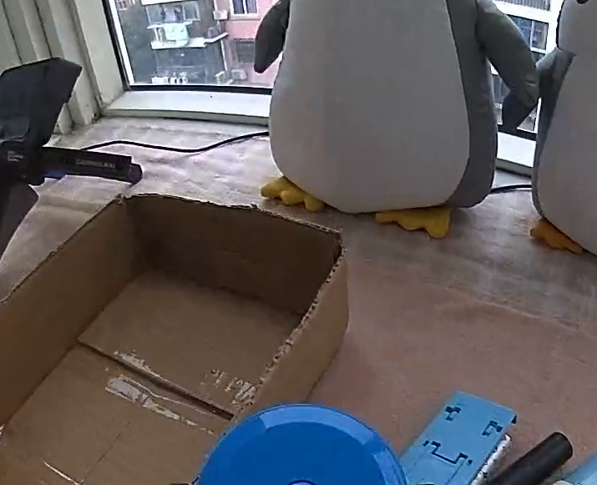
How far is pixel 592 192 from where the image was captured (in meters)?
0.313

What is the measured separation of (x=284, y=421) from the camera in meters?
0.113

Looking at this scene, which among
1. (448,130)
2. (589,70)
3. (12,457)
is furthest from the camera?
(448,130)

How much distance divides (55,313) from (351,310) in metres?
0.185

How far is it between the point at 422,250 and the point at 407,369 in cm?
11.0

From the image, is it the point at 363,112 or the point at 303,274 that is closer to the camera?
the point at 303,274

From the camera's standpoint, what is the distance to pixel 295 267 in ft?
0.959

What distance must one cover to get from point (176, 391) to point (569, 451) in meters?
0.211

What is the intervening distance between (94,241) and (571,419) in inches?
11.97

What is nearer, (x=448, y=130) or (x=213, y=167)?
(x=448, y=130)

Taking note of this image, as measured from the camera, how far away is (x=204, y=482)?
0.105 m

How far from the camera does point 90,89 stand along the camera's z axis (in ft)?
1.974

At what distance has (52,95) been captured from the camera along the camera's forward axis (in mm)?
379

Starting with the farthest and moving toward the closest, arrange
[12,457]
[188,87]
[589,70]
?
[188,87] > [589,70] > [12,457]

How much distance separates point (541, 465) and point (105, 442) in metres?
0.226

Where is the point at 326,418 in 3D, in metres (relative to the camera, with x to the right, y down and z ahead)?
(0.007, 0.040, 0.113)

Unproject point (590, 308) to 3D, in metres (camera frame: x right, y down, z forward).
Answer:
(0.195, 0.035, 0.305)

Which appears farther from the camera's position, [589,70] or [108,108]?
[108,108]

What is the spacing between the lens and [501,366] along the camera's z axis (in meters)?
0.272

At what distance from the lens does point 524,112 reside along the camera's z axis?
0.341m

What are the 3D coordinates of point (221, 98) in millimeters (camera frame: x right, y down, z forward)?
(-85, -167, 567)

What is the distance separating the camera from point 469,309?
30.8cm

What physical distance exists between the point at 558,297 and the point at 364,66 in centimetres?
19.9
